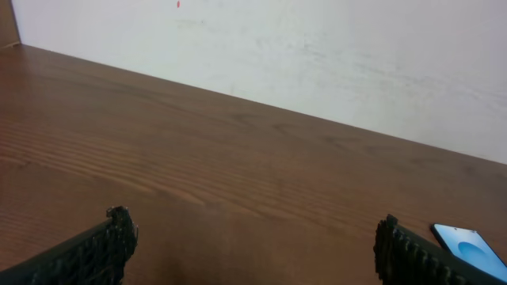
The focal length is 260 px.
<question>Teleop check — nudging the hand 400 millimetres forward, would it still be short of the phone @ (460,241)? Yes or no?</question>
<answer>No.</answer>
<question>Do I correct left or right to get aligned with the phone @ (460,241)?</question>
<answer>right</answer>
